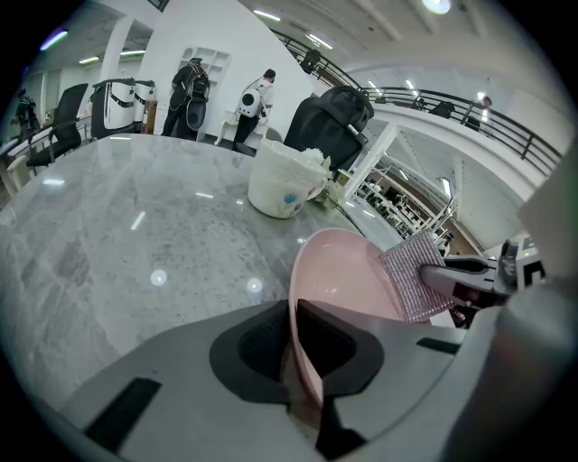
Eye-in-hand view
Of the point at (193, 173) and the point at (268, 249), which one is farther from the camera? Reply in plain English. The point at (193, 173), it's more distant.
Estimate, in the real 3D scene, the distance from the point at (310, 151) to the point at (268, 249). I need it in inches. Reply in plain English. My estimate is 10.8 in.
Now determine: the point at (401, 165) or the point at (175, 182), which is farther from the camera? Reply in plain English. The point at (401, 165) is further.
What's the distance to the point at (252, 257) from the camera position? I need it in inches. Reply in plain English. 5.3 in, roughly.
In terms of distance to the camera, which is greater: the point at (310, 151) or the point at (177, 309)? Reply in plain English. The point at (310, 151) is further.
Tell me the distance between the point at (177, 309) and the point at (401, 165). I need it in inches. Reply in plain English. Around 154.0 in.
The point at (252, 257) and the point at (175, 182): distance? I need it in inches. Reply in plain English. They're about 6.3 in apart.
